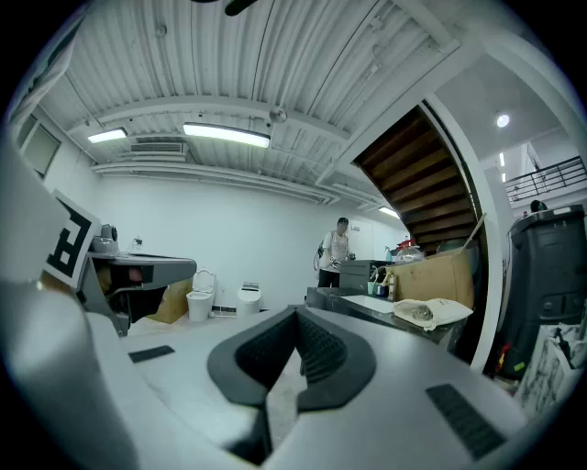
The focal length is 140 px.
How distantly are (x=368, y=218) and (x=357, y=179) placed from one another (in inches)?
60.59

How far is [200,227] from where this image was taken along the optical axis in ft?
7.75

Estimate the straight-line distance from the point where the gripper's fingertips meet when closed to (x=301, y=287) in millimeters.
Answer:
2868

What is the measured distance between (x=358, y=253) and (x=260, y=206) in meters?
2.63

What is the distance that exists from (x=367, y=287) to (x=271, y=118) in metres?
2.02

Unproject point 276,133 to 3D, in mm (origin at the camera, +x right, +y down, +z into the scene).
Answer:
(-291, -1566, 1773)

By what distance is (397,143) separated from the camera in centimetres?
138.9

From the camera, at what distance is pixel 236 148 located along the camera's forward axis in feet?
6.73

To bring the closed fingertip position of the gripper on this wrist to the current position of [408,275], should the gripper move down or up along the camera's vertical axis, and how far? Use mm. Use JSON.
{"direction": "down", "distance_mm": 198}

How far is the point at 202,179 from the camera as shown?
241.2 cm

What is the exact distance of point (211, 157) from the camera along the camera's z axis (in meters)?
2.21

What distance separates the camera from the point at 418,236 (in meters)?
2.26

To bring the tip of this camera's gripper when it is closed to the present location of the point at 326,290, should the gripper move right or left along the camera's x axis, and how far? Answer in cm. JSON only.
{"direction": "right", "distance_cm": 25.4}

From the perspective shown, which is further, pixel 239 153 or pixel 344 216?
pixel 344 216

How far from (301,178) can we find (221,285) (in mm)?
2695

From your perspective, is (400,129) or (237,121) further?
(237,121)

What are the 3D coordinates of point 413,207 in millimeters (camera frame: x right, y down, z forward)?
(1980, -529, 1902)

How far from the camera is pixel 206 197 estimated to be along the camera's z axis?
8.092ft

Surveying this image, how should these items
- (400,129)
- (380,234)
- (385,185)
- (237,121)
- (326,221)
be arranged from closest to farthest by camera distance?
(400,129) → (237,121) → (385,185) → (326,221) → (380,234)

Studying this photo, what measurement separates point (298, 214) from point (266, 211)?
703 millimetres

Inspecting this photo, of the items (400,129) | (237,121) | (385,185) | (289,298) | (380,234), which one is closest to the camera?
(400,129)

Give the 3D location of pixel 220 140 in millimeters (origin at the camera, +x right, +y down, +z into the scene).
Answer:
(-1256, -1622, 1859)

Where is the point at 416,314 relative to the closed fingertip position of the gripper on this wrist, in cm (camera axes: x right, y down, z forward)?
(48.4, 24.8, 29.4)

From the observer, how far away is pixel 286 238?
2860 mm

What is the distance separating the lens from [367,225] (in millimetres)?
3597

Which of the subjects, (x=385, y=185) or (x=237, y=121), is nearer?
(x=237, y=121)

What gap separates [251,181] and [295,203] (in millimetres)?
1060
